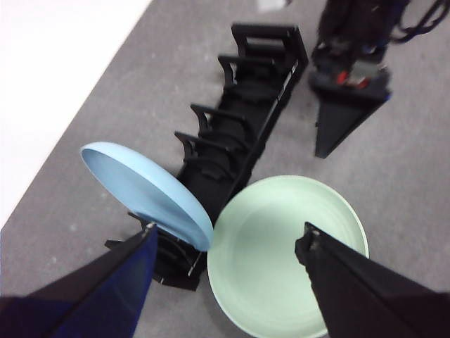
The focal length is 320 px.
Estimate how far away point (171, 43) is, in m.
0.697
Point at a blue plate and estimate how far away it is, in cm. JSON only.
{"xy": [152, 193], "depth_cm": 46.6}
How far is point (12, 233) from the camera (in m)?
0.675
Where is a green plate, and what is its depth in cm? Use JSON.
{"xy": [260, 283], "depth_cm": 42.0}
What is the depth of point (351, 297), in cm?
9.1
